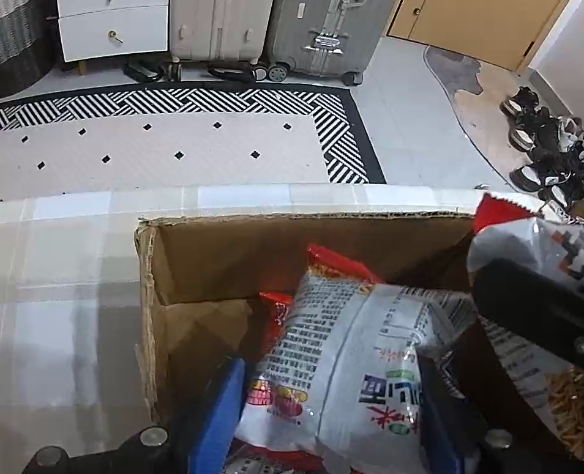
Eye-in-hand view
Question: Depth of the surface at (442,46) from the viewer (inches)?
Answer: 66.1 inches

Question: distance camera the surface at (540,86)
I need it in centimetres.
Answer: 171.2 centimetres

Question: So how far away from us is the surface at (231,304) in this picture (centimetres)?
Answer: 24.9 centimetres

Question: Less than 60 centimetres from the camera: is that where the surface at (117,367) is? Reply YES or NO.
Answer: YES

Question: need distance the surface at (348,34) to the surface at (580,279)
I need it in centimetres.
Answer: 116.8 centimetres

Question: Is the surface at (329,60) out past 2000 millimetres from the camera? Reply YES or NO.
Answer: NO

